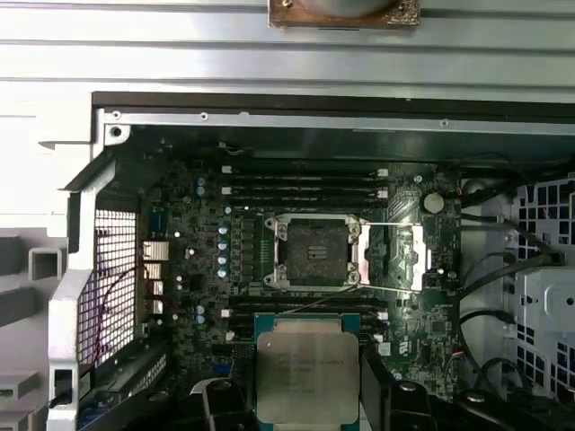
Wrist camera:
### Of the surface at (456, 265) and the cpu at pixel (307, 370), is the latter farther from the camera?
Nope.

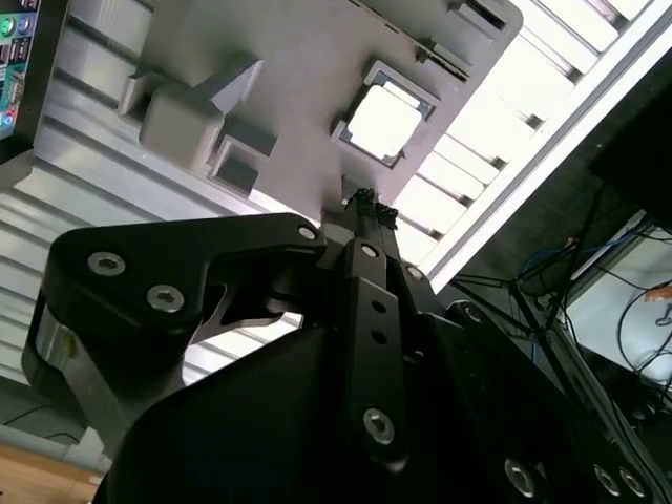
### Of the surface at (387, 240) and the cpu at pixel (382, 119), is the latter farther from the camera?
Yep.

